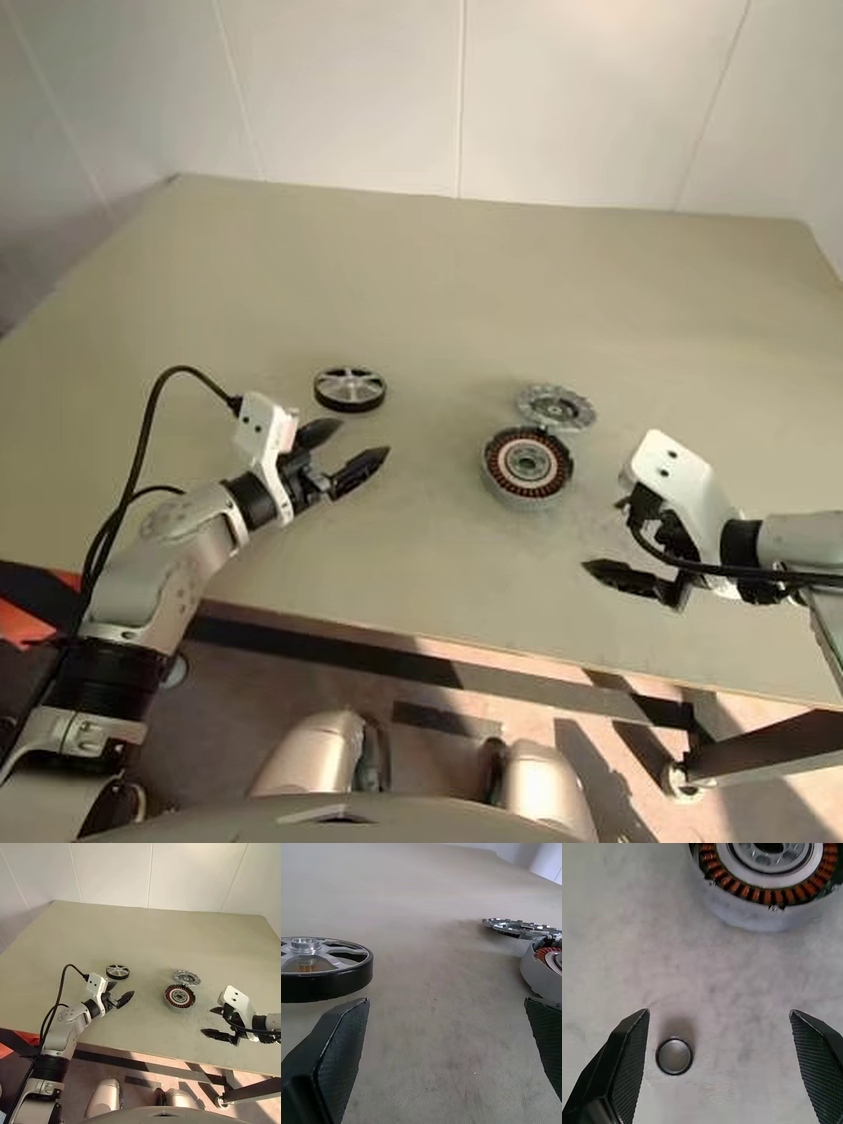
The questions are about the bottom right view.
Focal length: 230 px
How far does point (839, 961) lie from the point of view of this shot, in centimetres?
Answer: The camera is 16.4 cm from point (839, 961).
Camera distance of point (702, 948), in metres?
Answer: 0.163 m or so.
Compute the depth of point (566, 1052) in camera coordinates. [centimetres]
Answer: The camera is 14.3 cm from point (566, 1052).
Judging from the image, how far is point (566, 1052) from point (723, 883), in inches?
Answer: Just about 5.9 in.
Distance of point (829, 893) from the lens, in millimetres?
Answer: I'd estimate 151 mm.
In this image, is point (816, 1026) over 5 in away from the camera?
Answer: no
